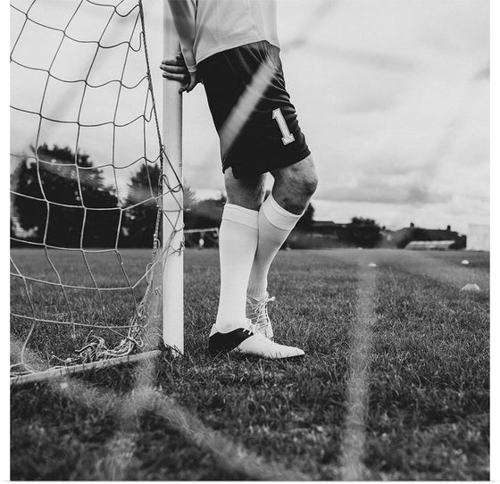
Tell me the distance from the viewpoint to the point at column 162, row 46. Somewhere near 7.7 ft.
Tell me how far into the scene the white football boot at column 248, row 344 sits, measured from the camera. Close to 7.5 ft.
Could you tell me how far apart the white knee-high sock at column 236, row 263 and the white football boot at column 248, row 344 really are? Around 0.8 ft.
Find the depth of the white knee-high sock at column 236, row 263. 7.7 ft.
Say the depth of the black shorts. Roughly 7.3 ft.
